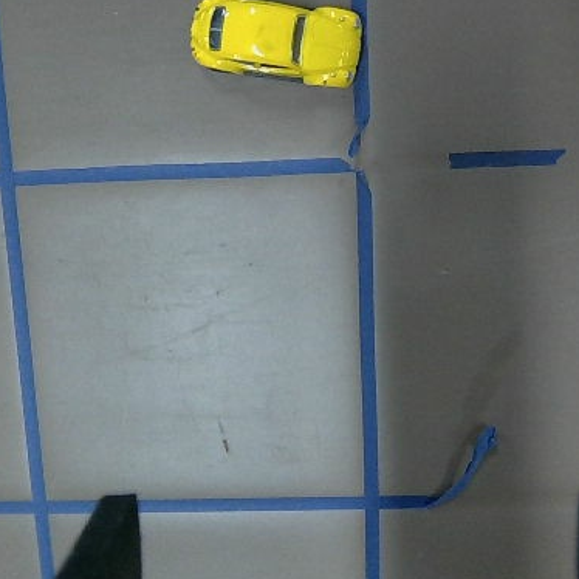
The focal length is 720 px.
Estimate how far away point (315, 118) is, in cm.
47.6
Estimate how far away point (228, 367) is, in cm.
50.4
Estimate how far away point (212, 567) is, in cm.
52.8
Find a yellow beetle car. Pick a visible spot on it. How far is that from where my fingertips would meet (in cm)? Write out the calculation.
Where the fingertips would meet: pixel (362, 498), depth ≈ 16.0 cm
Yellow beetle car: pixel (243, 36), depth ≈ 43.7 cm
Forward = object depth - fingertip depth = 43.7 - 16.0 = 27.7 cm
Right of the fingertips ≈ -5.2 cm
Down from the fingertips ≈ -18.1 cm
Total distance = √(forward² + right² + down²) = √(27.7² + (-5.2)² + (-18.1)²) = 33.5 cm
